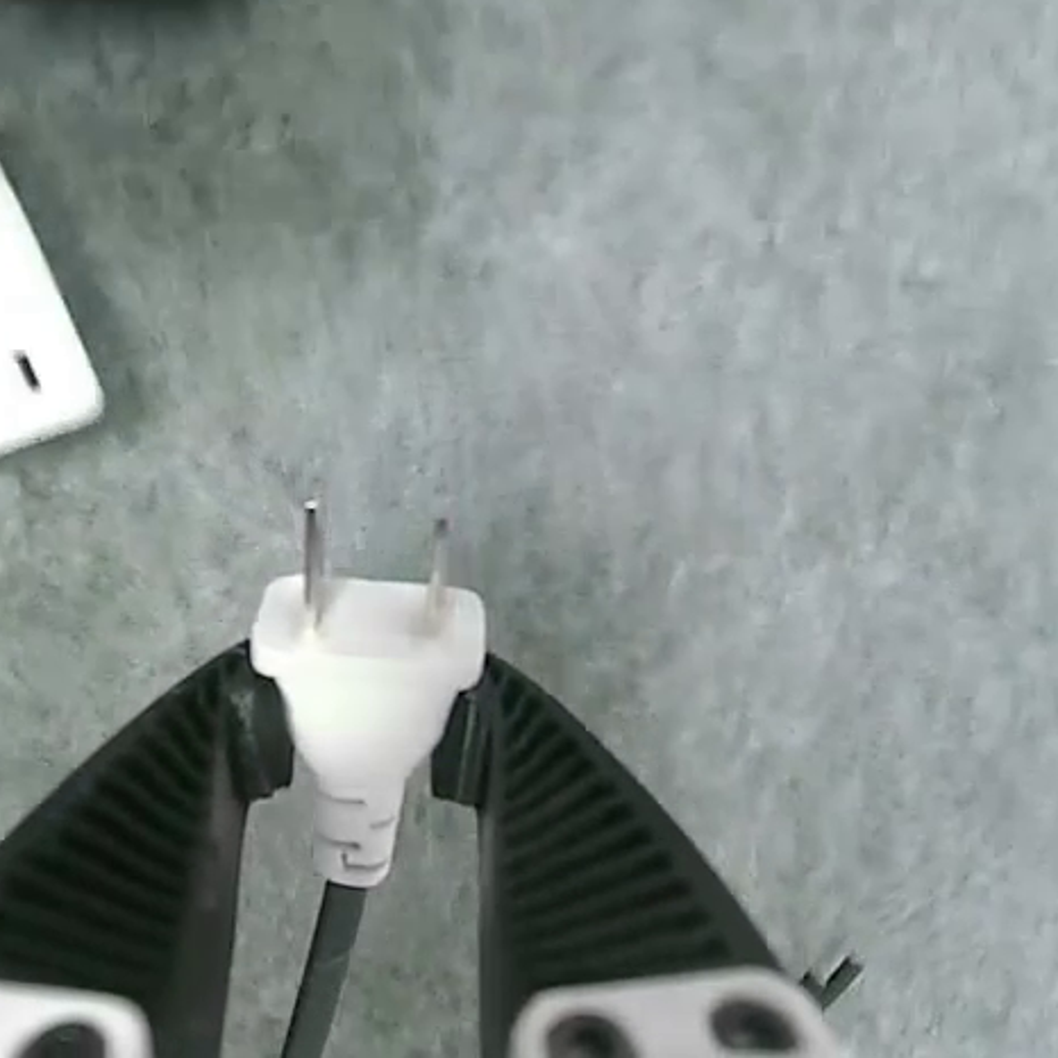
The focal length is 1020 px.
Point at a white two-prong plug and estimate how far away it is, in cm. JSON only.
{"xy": [364, 652], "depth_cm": 10.9}
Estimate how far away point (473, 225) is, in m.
0.20
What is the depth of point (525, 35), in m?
0.20
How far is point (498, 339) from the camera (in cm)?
20.7
